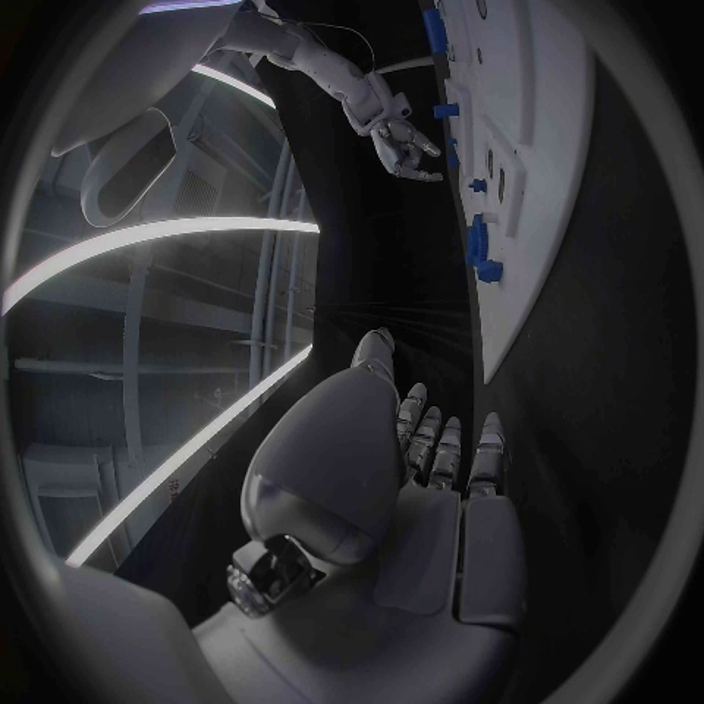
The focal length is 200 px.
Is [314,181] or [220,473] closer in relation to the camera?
[220,473]

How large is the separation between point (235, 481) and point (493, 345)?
1.020 metres

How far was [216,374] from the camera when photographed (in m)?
2.046

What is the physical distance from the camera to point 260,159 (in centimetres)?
226.6

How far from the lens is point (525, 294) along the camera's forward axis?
97 millimetres

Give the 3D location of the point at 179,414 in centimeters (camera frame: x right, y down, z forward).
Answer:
(-195.4, 54.7, 168.1)

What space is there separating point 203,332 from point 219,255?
0.745 metres

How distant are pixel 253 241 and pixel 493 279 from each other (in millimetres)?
2834

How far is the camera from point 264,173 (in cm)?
238.1

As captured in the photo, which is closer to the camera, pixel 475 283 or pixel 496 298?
pixel 496 298

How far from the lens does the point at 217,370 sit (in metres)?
2.051

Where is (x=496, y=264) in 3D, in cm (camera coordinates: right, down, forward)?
(12.2, -6.1, 14.1)

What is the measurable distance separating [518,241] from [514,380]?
0.085 m

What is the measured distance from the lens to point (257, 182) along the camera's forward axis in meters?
2.314

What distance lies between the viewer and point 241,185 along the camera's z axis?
2.123m

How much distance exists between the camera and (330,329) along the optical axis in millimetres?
1425

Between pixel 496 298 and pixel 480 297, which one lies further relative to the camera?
pixel 480 297

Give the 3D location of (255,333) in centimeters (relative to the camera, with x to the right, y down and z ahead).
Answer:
(-118.9, -18.5, 222.0)

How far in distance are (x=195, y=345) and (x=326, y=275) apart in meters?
1.586

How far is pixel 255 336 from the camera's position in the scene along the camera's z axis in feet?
7.293

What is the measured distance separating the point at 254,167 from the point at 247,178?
0.205 m

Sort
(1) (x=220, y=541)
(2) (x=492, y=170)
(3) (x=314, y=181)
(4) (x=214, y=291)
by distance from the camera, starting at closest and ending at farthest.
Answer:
(2) (x=492, y=170), (1) (x=220, y=541), (3) (x=314, y=181), (4) (x=214, y=291)

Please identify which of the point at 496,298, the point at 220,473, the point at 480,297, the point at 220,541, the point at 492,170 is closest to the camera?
the point at 492,170
